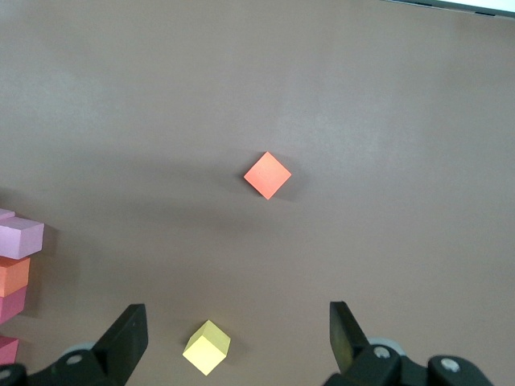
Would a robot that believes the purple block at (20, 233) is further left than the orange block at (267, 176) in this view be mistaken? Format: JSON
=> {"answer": "no"}
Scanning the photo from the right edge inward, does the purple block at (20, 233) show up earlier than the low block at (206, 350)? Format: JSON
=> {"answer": "no"}
